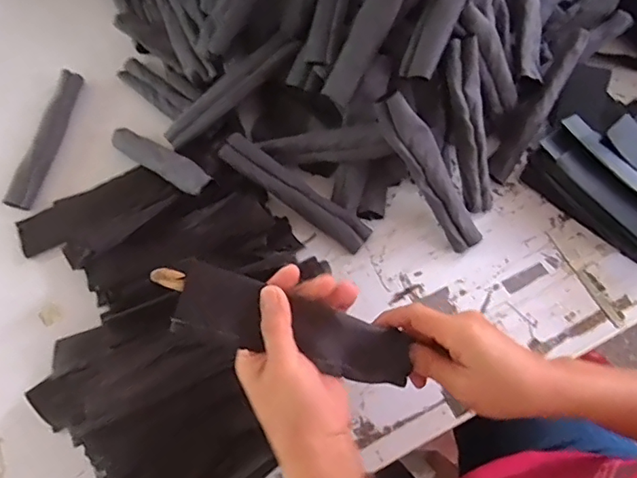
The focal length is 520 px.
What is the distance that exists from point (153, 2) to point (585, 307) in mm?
655

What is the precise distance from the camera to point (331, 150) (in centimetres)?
58.6

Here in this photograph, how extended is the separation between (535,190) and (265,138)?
1.056 feet

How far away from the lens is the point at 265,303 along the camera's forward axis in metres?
0.38

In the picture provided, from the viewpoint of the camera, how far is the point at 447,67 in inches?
21.36

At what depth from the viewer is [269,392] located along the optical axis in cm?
36.5

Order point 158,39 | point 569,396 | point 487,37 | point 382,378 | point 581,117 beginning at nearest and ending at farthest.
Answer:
point 569,396, point 382,378, point 487,37, point 581,117, point 158,39

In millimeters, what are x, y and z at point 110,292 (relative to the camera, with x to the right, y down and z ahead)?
(-222, 58, 561)

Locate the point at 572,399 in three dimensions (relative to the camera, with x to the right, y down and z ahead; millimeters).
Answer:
(181, 115, 368)

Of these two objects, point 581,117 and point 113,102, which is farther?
point 113,102

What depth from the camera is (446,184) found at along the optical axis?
1.847ft

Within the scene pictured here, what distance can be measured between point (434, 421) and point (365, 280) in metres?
0.16

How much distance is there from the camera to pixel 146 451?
0.44 metres

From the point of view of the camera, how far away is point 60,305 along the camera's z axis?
1.907ft

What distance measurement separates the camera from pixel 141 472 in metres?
0.44

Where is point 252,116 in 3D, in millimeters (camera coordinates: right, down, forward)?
(-77, -143, 611)

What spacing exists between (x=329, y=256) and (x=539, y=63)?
333mm

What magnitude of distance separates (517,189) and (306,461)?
1.341 ft

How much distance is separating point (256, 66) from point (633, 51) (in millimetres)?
488

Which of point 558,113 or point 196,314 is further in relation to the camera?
point 558,113

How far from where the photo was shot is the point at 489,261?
22.74 inches

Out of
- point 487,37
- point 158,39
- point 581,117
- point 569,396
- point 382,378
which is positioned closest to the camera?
point 569,396

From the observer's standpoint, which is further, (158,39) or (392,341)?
(158,39)
